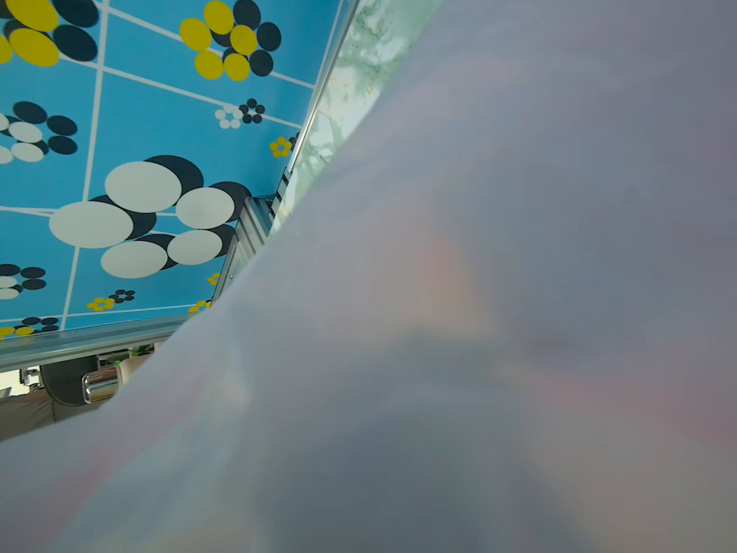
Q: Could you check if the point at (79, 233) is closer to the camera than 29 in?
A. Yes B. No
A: A. Yes
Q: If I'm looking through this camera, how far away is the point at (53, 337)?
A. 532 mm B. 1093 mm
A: A. 532 mm
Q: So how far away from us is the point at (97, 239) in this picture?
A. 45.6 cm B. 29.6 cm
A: A. 45.6 cm
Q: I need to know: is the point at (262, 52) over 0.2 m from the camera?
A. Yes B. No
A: A. Yes
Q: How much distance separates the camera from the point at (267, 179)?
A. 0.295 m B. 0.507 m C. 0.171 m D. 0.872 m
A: B. 0.507 m
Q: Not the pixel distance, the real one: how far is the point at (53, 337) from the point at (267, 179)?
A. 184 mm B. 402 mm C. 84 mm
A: B. 402 mm
